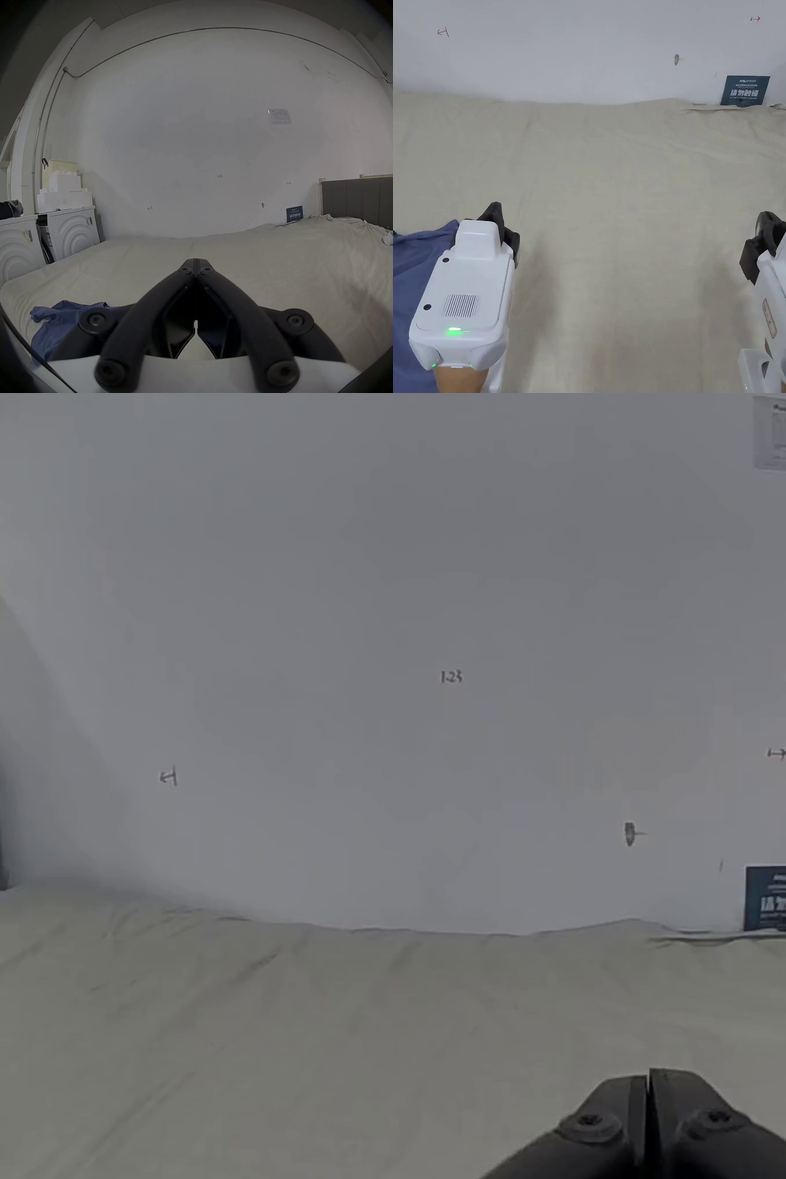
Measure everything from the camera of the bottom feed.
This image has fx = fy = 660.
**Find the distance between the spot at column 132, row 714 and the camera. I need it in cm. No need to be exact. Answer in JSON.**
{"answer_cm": 147}

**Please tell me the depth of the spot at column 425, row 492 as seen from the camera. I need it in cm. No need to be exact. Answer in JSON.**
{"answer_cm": 122}

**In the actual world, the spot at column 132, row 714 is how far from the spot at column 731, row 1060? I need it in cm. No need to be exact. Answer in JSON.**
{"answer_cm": 137}

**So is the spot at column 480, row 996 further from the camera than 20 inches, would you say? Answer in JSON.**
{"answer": true}

